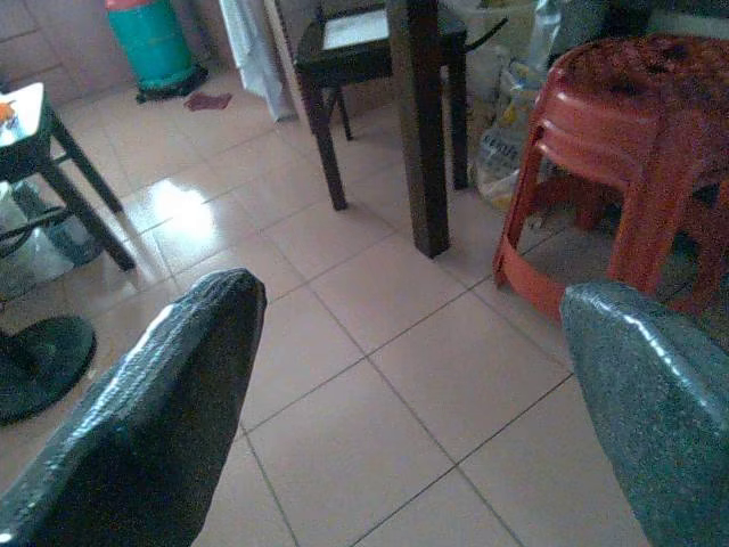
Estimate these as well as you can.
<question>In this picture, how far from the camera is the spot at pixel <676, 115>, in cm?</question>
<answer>around 55.8 cm</answer>
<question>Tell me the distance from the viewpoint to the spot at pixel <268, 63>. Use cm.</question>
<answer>around 159.8 cm</answer>
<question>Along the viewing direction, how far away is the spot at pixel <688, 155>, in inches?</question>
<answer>around 22.1 in</answer>
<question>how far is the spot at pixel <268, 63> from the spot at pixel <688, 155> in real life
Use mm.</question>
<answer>around 1389 mm</answer>
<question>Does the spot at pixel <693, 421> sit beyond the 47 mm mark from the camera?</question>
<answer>yes</answer>
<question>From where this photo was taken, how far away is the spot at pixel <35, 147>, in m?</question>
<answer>around 1.001 m</answer>
